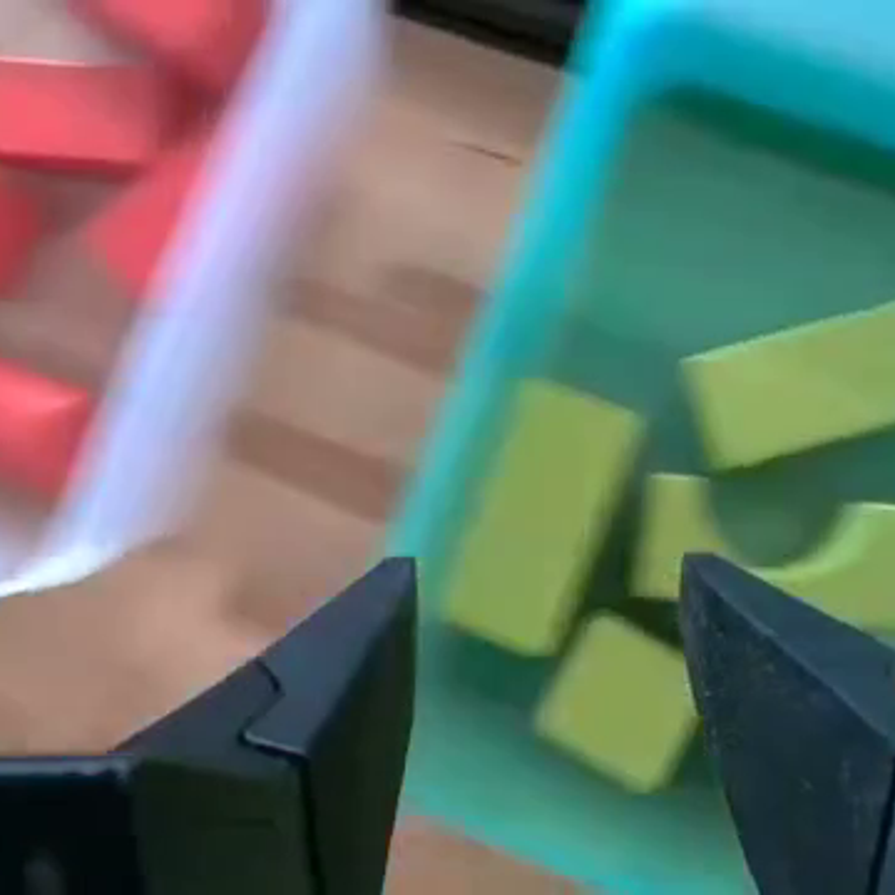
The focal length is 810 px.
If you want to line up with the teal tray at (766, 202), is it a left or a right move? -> right
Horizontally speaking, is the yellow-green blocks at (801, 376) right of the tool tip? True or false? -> true
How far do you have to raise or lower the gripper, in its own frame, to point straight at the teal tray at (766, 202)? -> Move the gripper 4.2 cm up.
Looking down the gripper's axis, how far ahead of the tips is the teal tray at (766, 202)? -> Around 13.9 cm forward.
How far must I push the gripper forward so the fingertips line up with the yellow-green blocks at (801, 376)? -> 9.2 cm more.
